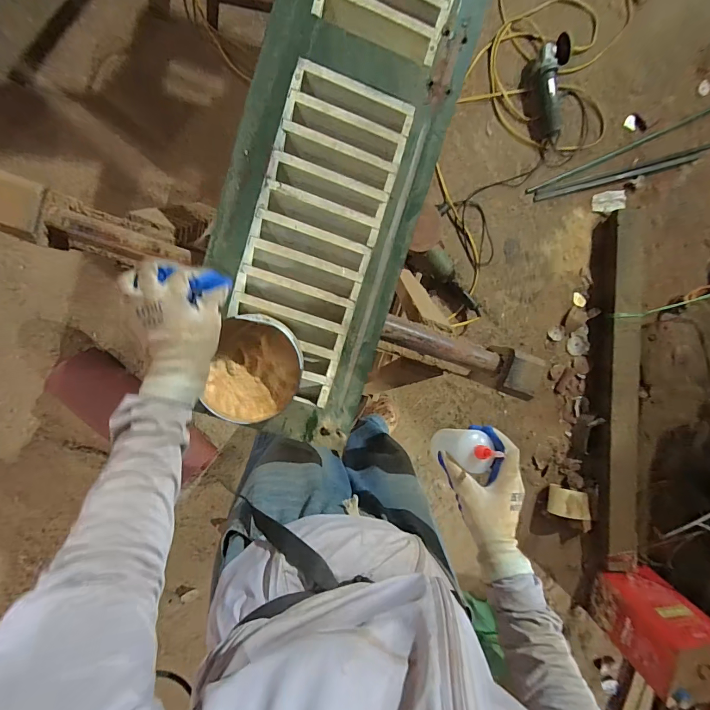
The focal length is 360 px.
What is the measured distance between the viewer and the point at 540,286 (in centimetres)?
139.3

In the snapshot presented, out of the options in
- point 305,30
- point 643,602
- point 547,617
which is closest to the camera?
point 547,617

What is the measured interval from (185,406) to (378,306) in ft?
1.026

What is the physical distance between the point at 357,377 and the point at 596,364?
4.136ft

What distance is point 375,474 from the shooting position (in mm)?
783

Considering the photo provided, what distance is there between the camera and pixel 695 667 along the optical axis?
129.6 cm

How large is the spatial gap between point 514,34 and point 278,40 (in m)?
1.203

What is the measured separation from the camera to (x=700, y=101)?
138.2 cm

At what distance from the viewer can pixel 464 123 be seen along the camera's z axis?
126.5 centimetres

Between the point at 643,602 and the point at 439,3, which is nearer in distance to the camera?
the point at 439,3

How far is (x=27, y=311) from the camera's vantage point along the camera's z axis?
1192mm

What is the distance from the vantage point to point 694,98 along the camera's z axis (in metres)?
1.396

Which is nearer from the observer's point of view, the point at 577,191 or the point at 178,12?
the point at 178,12

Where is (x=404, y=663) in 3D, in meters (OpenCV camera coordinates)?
(0.032, 0.198, 0.233)

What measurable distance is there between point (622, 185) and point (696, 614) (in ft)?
5.374

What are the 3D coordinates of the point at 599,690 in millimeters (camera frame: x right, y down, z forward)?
(1112, 1527, 1654)

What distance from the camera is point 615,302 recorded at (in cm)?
136.7

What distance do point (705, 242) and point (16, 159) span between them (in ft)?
8.343

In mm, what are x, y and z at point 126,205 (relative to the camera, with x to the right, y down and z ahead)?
(-737, -482, 1171)

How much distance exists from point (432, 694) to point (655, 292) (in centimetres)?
169.7

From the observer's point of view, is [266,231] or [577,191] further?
[577,191]

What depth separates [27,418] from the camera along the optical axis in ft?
3.990

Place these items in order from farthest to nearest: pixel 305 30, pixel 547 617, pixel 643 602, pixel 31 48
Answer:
pixel 643 602 > pixel 31 48 > pixel 305 30 > pixel 547 617
